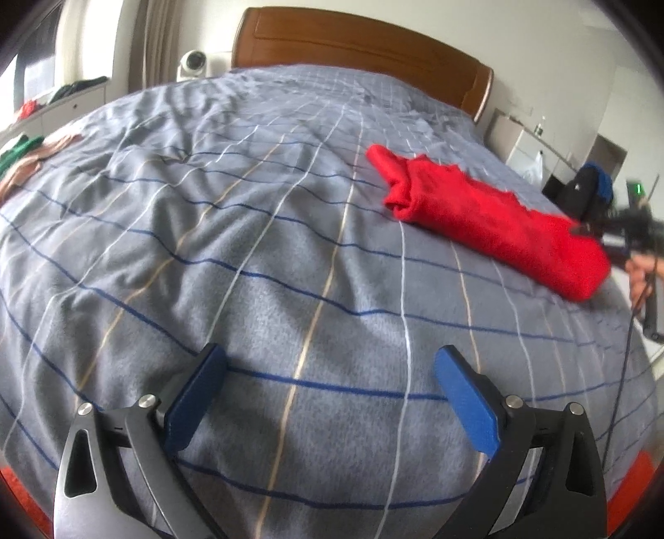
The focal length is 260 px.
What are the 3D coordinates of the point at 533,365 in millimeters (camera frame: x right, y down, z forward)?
(138, 62, 125)

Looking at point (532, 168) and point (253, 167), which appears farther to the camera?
point (532, 168)

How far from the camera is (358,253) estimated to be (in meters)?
0.165

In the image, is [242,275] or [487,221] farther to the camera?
[487,221]

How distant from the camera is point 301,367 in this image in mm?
103

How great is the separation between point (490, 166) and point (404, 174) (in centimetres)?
59.9

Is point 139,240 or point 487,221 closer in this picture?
point 139,240

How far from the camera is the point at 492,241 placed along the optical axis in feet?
0.636

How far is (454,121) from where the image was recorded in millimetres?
1103

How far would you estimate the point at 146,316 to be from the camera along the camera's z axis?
9.7 centimetres

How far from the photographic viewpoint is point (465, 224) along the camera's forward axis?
0.634ft

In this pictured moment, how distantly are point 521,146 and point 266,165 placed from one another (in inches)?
67.22

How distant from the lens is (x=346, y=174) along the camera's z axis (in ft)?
0.805

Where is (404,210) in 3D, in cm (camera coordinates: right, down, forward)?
(6.2, -5.3, 19.9)

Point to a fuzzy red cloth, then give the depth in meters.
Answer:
(490, 220), 0.211 meters

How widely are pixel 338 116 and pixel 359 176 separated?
1.099ft

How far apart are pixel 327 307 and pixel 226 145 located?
9.20 inches

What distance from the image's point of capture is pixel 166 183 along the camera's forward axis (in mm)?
165

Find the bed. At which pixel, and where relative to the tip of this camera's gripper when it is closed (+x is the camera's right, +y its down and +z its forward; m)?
[249,257], offset (-0.044, -0.044, 0.008)
